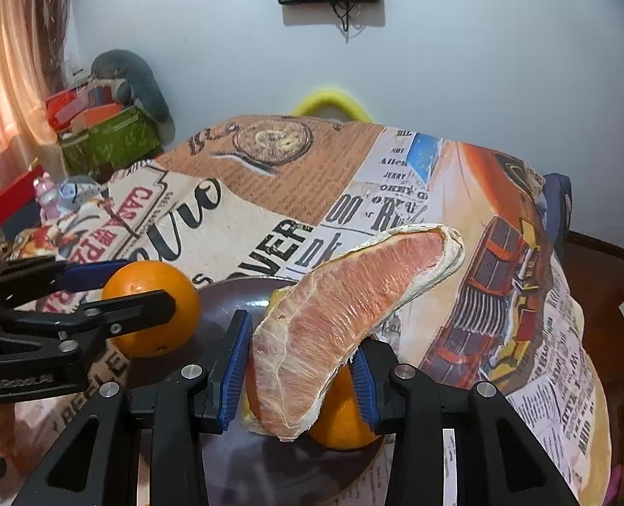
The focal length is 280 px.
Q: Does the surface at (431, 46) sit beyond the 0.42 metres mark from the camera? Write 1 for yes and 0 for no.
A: 1
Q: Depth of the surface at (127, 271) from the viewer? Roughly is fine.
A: ~14 centimetres
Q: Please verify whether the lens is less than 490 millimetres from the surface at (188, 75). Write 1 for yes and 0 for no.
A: 0
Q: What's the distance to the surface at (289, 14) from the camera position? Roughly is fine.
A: ~83 centimetres
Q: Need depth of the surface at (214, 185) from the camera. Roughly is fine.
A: ~35 centimetres
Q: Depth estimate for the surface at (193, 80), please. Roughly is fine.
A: ~111 centimetres
